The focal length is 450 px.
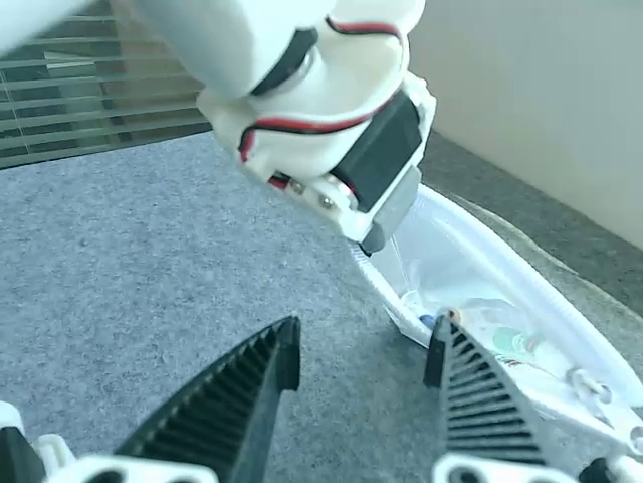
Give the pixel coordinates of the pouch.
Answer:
[472,268]

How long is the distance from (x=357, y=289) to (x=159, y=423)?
12.26 inches

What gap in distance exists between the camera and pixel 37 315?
34.8cm

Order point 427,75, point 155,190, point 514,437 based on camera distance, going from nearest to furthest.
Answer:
point 514,437, point 155,190, point 427,75

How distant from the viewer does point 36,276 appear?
380 mm

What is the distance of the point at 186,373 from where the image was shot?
315mm

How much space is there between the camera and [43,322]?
1.125 ft

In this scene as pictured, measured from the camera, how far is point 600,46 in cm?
44.2

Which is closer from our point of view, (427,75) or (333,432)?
(333,432)

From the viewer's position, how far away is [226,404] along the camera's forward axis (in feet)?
0.31

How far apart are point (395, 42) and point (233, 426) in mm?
101

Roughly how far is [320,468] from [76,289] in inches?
9.69

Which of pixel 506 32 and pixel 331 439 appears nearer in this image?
pixel 331 439

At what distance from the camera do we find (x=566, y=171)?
50.8 centimetres

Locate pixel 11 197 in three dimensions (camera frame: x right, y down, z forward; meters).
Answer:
(-0.330, -0.045, 0.464)

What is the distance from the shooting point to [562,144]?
0.50 meters

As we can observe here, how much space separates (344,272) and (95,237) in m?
0.23

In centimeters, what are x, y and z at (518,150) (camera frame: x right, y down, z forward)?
(22.5, -11.1, 55.3)
